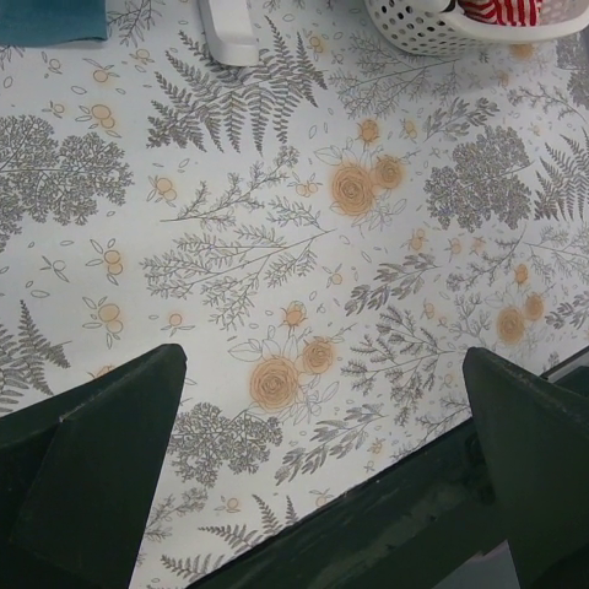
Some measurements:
required lateral move for the cloth located at (27, 23): left
jaw tips to the cloth located at (27, 23) forward along the gripper's pointing direction (cm): 23.1
